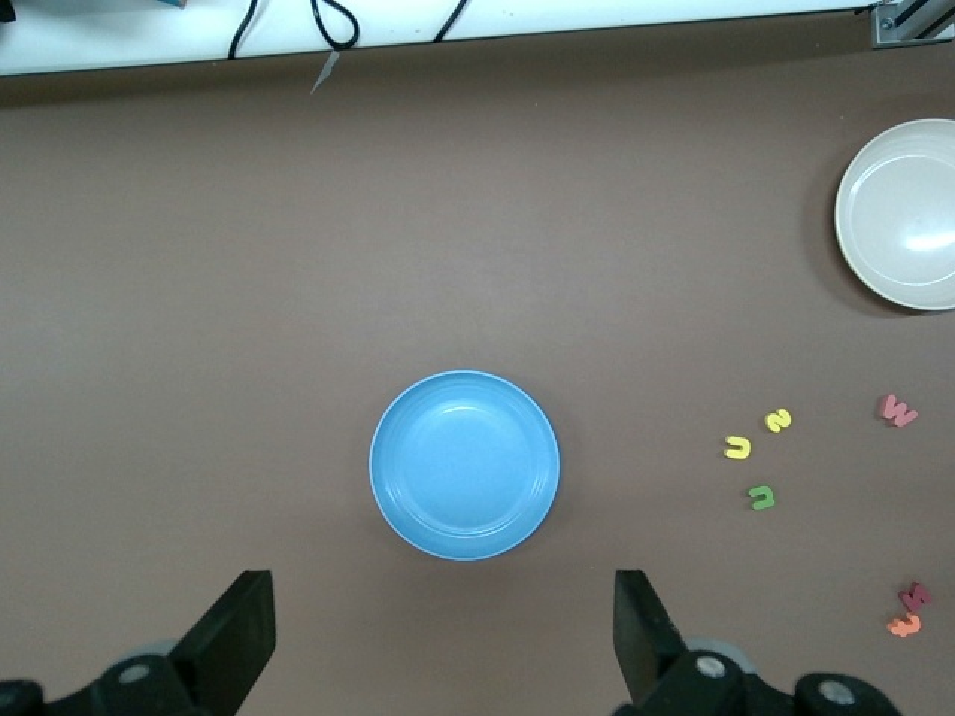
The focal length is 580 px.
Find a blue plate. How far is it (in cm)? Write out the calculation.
Location: (466, 458)
Edges: (449, 373), (480, 559)
Size in the image = sqrt((480 - 449)**2 + (559 - 373)**2) = 189 px
Actual size ~ 19.5 cm
Depth = focal length * actual size / size in the image = 580 * 19.5 / 189 = 59.8 cm
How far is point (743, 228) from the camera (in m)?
0.616
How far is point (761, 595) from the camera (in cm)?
61.2
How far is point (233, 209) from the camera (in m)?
0.631
